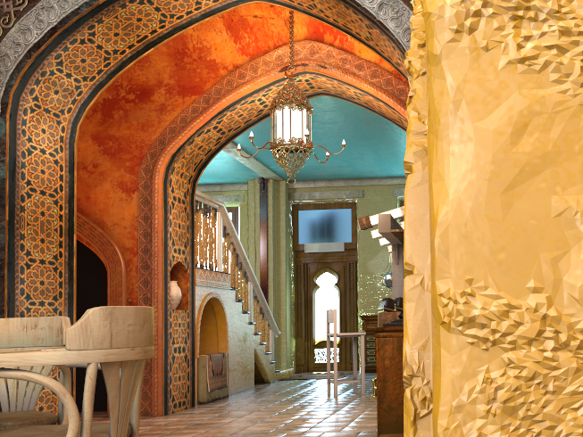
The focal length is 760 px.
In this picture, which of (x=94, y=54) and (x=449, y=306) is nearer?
(x=449, y=306)

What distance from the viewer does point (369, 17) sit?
22.3ft

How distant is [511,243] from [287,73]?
8.90 meters

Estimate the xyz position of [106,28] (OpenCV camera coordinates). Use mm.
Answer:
(-1655, -1713, 7727)

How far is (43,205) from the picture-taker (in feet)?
25.7

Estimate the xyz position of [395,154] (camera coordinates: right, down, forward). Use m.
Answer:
(2.04, -1.28, 15.28)

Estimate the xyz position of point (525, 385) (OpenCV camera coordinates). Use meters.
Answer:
(0.18, 0.13, 0.56)

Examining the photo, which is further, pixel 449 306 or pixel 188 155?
pixel 188 155

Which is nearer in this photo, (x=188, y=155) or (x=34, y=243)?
(x=34, y=243)

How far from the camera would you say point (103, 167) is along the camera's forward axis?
10671 millimetres

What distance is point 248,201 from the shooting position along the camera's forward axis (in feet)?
59.1

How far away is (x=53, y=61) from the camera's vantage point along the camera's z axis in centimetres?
763

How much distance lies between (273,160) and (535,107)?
15371 mm

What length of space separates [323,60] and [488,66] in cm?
963

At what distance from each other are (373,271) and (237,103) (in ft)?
25.7

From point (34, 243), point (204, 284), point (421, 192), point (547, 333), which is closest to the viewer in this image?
point (547, 333)

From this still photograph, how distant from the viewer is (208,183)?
1847 centimetres

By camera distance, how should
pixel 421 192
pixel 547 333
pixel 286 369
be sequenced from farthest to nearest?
pixel 286 369
pixel 421 192
pixel 547 333

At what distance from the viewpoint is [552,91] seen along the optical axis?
0.59 meters

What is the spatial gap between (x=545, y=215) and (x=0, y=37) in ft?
24.8

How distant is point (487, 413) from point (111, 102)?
34.8 feet

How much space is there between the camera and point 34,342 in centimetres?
457

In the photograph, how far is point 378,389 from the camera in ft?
20.9
